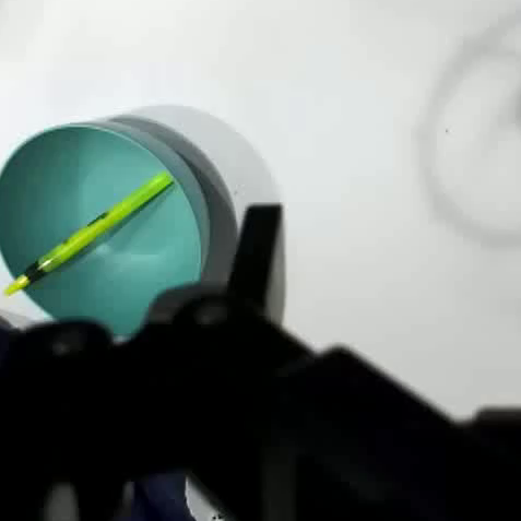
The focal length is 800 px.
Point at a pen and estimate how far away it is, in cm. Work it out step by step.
Pixel: (92, 234)
Opposite edges: (6, 293), (170, 175)
Apparent span = √((170 - 6)² + (293 - 175)²) = 202 px
True span ≈ 15.6 cm
Depth = focal length · true span / apparent span = 800 · 15.6 / 202 = 61.8 cm
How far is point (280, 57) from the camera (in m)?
0.59
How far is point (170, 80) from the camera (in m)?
0.61
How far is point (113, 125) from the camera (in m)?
0.60
